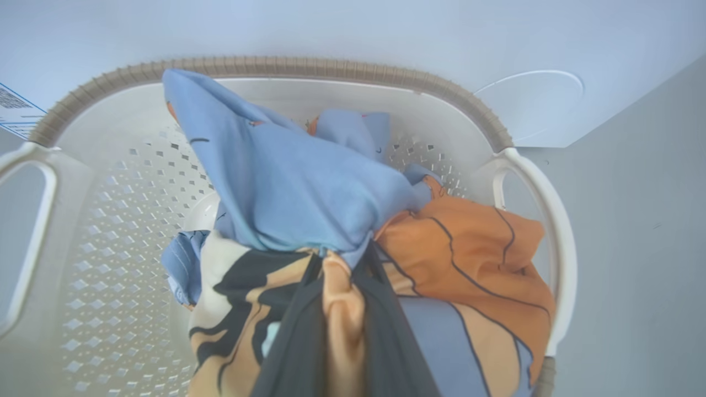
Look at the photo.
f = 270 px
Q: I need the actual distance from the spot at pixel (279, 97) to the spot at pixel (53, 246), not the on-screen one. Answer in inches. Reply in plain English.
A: Looks like 6.2 in.
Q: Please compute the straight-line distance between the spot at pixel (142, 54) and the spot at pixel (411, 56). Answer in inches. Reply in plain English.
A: 6.4 in or so.
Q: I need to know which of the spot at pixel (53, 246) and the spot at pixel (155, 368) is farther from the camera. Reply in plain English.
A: That's the spot at pixel (155, 368).
